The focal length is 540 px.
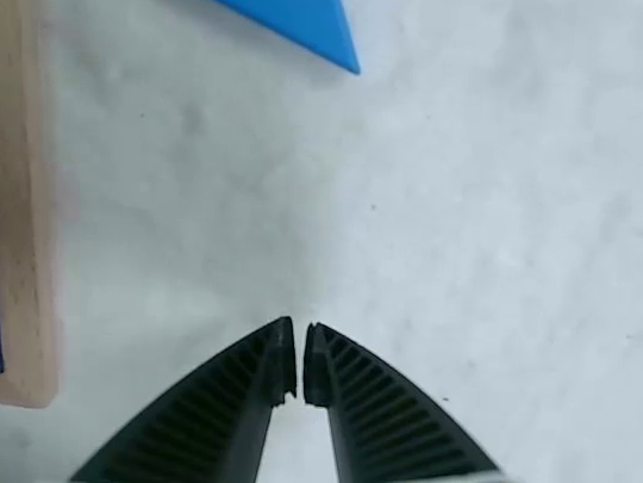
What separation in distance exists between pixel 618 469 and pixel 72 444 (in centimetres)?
15.2

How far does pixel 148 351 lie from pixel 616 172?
4.68 inches

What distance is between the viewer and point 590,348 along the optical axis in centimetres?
13.5

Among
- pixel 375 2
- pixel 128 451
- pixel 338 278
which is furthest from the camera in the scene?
pixel 338 278

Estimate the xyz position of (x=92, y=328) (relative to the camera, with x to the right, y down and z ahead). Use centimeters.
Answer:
(-5.8, 2.2, 13.5)

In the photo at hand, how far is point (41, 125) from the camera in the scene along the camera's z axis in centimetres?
11.7

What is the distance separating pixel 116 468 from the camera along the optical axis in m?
0.081

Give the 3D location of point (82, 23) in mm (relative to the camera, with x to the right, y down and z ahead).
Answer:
(-48, -44, 110)

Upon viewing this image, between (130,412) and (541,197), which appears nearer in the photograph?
(541,197)

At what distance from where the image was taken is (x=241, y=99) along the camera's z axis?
11.5cm

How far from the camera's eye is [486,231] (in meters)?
0.125

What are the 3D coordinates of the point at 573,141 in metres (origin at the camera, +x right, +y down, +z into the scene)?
(0.054, -0.022, 0.117)

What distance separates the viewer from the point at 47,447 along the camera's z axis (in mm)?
148

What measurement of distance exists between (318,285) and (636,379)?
0.086 meters

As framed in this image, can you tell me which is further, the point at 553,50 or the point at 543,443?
the point at 543,443

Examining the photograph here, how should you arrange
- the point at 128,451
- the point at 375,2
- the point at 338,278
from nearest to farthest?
the point at 128,451, the point at 375,2, the point at 338,278

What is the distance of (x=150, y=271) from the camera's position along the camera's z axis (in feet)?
0.423

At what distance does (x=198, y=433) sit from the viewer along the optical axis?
89 millimetres

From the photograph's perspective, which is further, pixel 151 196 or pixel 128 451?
pixel 151 196

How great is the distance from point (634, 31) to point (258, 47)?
7.5cm

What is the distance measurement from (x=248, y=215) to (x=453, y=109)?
5.1 centimetres

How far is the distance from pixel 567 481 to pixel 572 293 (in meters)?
0.059

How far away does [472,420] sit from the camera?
143 mm
